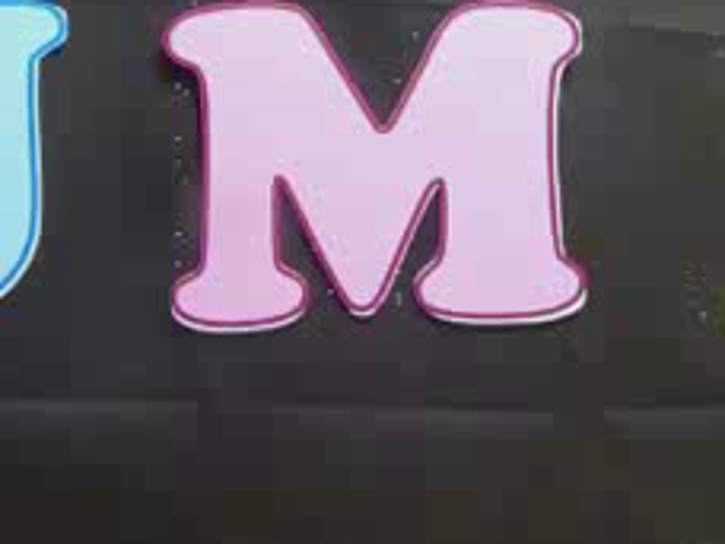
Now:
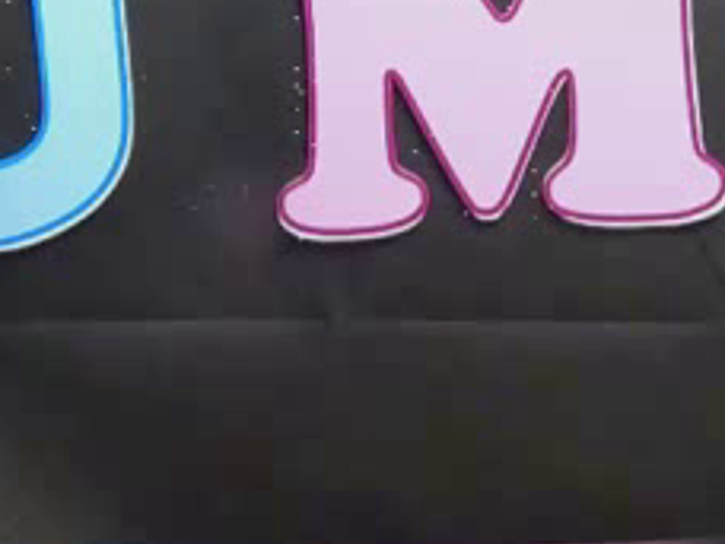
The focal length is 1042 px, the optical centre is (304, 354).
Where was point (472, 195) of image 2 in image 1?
[349, 292]
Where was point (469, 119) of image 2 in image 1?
[348, 222]
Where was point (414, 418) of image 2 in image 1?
[289, 493]
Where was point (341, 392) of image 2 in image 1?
[222, 469]
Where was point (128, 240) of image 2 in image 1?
[32, 323]
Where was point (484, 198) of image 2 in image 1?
[360, 296]
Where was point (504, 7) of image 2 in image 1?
[383, 119]
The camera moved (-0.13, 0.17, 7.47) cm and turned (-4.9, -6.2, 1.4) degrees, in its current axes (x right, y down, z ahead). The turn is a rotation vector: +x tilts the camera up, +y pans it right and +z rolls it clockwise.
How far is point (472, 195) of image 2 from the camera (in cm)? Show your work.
Same point in image 1: (349, 292)
Lens distortion: too large to triangulate
Depth by eye ≈ 81.4 cm
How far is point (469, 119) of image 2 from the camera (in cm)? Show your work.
Same point in image 1: (348, 222)
Lens distortion: too large to triangulate
Depth by eye ≈ 80.5 cm
